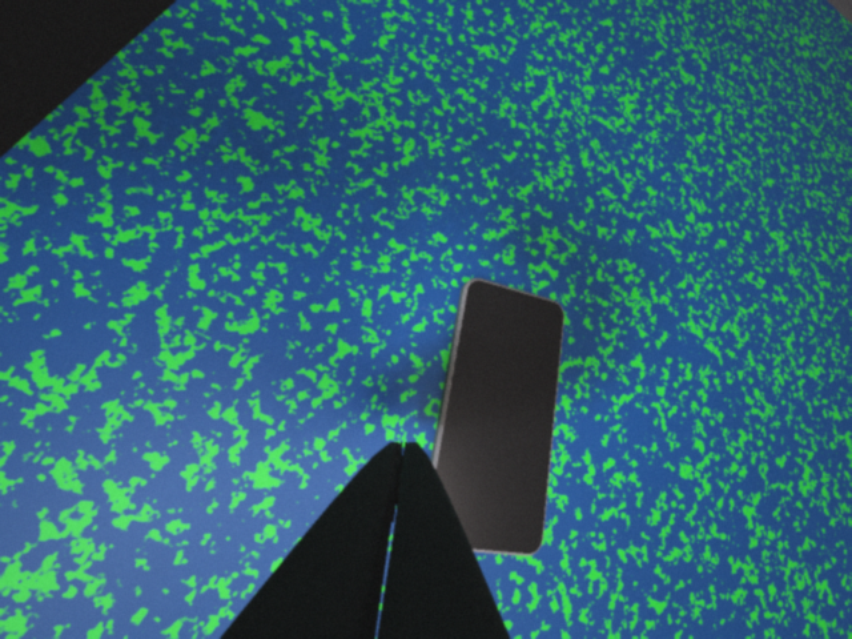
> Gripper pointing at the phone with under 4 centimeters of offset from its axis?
no
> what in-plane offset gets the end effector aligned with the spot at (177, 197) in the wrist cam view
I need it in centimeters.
left by 12.0 centimeters; up by 12.3 centimeters
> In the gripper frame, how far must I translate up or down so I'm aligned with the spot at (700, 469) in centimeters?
down by 5.1 centimeters
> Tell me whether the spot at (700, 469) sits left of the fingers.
no
